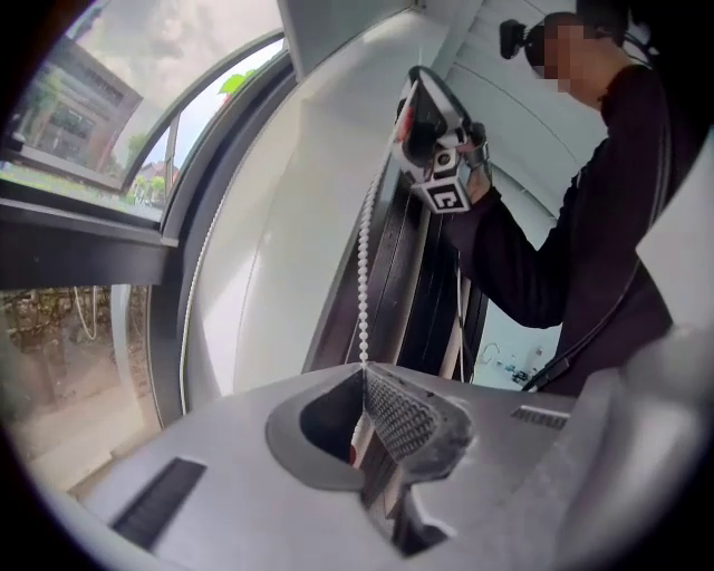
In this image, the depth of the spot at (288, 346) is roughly 9.5 in.
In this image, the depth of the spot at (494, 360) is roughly 52.1 in.
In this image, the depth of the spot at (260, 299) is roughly 9.5 in.
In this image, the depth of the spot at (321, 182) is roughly 9.4 in.
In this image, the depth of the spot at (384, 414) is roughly 3.3 in.
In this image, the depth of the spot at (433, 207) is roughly 9.0 in.
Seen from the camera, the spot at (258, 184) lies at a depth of 9.3 in.
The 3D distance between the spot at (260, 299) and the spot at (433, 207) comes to 11.8 in.
